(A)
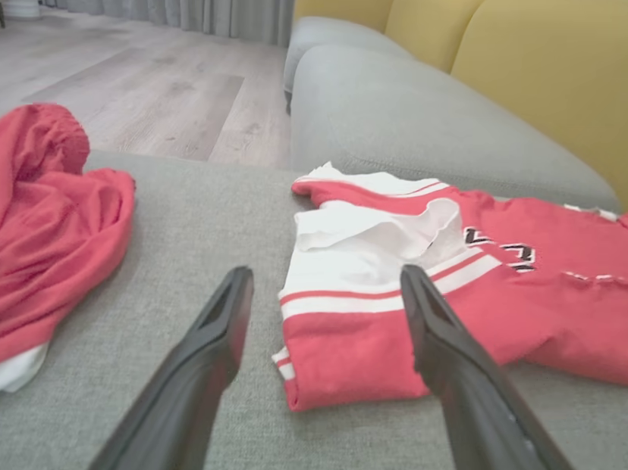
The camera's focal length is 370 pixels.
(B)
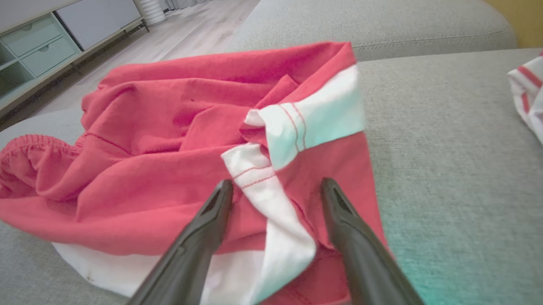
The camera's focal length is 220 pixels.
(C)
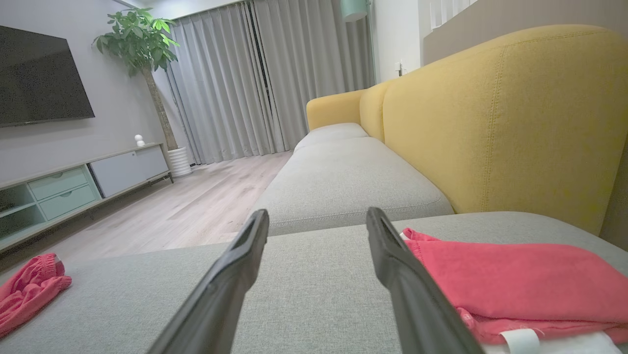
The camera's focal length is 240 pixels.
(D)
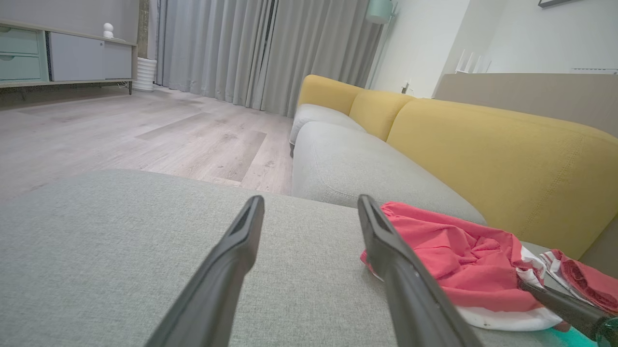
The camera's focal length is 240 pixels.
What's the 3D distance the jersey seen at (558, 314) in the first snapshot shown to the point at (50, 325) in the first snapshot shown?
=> Roughly 26.2 centimeters.
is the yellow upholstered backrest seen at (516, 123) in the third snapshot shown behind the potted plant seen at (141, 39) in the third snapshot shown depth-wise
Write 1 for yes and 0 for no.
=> 0
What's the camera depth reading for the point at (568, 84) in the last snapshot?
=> Roughly 87.1 centimeters.
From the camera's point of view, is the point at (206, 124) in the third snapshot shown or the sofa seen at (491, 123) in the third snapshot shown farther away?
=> The point at (206, 124) in the third snapshot shown.
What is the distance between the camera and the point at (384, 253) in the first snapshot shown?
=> Roughly 22.2 centimeters.
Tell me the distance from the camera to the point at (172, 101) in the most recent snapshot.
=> Roughly 257.0 centimeters.
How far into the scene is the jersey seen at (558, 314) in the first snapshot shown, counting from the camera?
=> Roughly 20.6 centimeters.
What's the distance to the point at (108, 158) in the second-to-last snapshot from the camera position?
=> Roughly 209.0 centimeters.
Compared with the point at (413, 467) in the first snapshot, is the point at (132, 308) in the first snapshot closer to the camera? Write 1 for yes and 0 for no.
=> 0
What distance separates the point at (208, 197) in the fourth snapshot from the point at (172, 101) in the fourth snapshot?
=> Roughly 276.3 centimeters.
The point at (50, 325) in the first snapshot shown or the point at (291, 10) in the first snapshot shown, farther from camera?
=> The point at (291, 10) in the first snapshot shown.
